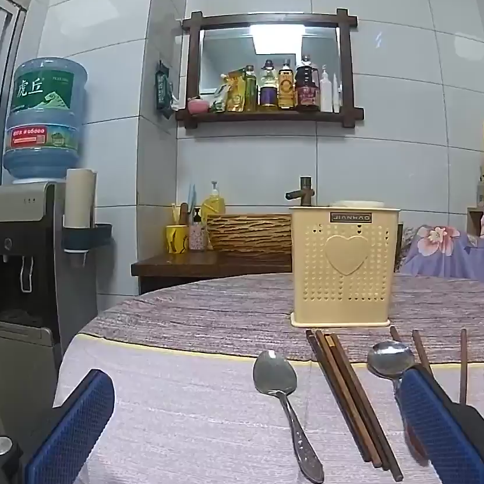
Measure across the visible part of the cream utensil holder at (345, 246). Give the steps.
Physical size: about 13.3 cm
Opposite edges: (292, 266), (394, 266)
Size in pixels = 394 - 292 = 102 px
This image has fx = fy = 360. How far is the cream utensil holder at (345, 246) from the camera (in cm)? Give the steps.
Depth = focal length * physical size / size in pixels = 360 * 13.3 / 102 = 46.9 cm
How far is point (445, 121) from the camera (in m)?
1.347
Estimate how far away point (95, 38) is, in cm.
102.4
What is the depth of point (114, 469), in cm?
18.1
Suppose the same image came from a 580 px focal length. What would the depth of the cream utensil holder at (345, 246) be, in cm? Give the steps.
Depth = focal length * physical size / size in pixels = 580 * 13.3 / 102 = 75.6 cm
